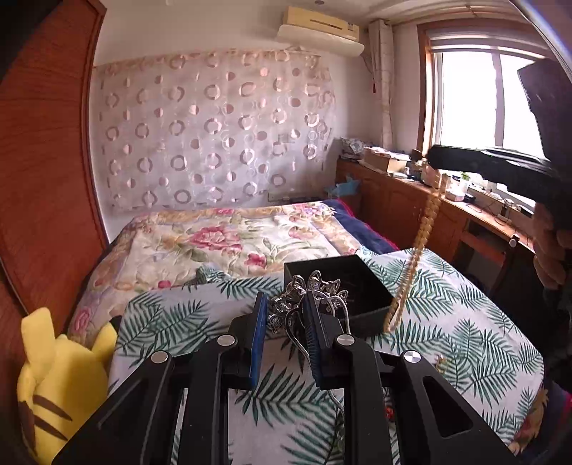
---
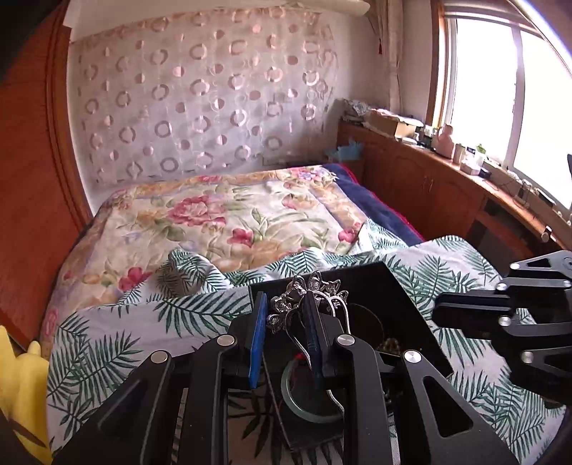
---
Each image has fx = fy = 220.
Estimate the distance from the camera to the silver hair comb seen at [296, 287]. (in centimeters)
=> 13.3
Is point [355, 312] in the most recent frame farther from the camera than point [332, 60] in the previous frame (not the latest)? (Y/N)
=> N
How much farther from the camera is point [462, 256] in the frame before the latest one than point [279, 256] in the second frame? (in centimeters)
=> 45.3
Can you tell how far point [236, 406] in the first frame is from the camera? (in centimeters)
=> 18.7
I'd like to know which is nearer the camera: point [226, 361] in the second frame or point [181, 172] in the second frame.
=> point [226, 361] in the second frame
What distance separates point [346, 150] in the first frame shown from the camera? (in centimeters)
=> 208.4
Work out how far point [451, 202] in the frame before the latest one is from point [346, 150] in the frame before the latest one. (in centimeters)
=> 128.5
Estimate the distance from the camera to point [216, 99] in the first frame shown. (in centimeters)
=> 154.2
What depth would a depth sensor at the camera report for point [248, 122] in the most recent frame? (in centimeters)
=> 163.0
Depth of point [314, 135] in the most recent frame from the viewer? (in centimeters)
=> 185.6
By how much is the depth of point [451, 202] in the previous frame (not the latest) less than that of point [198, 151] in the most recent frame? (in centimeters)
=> 53.5
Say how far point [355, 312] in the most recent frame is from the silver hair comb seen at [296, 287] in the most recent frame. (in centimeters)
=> 10.0
